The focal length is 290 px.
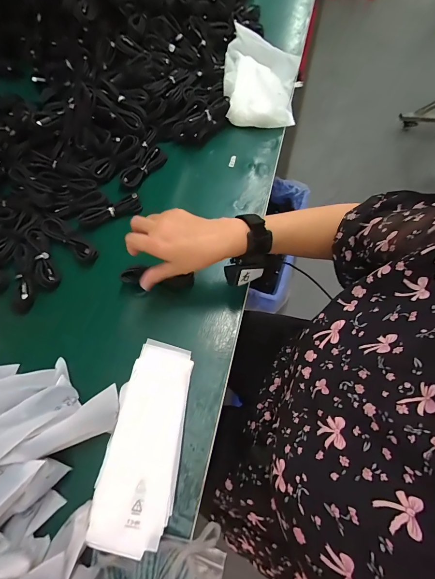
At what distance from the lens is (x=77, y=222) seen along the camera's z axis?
495mm

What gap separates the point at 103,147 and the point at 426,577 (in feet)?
2.098

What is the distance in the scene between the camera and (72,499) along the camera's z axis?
0.356 meters

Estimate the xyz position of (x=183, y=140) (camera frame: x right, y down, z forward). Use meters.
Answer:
(-0.068, -0.295, 0.564)

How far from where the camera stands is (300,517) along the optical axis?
0.223 m

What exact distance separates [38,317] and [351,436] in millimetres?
463

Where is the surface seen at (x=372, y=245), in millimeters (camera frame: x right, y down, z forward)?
(180, -51, 334)

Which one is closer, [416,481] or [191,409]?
[416,481]

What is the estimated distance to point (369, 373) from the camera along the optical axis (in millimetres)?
229

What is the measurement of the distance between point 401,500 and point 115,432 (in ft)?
1.029

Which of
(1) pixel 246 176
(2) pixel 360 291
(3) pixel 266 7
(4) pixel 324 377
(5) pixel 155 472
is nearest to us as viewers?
(4) pixel 324 377

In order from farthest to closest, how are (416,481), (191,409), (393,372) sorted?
(191,409)
(393,372)
(416,481)

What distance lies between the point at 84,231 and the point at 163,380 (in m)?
0.289

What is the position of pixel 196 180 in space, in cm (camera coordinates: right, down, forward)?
(-4.1, -20.9, 54.7)

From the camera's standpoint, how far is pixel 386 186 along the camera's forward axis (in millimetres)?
1869

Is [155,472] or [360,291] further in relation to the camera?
[155,472]

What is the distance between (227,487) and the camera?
0.399 metres

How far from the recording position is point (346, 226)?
365mm

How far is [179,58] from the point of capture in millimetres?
610

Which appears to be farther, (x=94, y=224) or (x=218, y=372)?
(x=94, y=224)

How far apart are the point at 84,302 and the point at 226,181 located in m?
0.343

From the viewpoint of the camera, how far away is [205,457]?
37.1cm

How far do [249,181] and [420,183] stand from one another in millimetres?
1770
